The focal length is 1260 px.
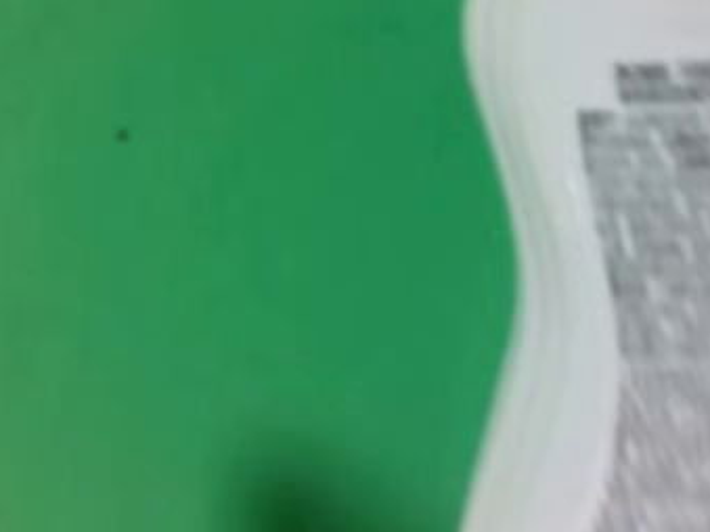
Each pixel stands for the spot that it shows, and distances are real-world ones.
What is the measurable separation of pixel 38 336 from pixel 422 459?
0.06m

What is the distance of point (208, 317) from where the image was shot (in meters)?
0.17

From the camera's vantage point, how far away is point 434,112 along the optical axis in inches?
6.61

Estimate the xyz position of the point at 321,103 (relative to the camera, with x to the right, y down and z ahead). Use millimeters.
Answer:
(-5, -22, 168)

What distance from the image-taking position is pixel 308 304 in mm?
173

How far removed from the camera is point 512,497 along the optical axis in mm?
146

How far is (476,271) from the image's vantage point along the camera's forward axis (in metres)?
0.17

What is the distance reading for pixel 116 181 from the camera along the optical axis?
17.0 centimetres

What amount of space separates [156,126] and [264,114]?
0.01 metres

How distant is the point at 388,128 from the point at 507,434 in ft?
0.15

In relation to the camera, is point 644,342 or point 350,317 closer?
point 644,342

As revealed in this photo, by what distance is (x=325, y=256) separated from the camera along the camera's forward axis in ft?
0.56

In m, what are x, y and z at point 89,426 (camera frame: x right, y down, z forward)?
(-0.036, 0.022, 0.177)

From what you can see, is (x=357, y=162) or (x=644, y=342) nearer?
(x=644, y=342)

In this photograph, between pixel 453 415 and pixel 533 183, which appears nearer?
pixel 533 183

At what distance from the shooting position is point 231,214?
6.73 inches

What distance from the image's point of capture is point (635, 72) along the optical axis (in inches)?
4.93

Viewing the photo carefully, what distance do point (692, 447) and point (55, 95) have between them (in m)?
0.09

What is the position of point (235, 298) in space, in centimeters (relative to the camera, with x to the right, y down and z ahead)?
(-1.6, 0.4, 17.3)

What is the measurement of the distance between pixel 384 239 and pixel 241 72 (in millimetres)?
30
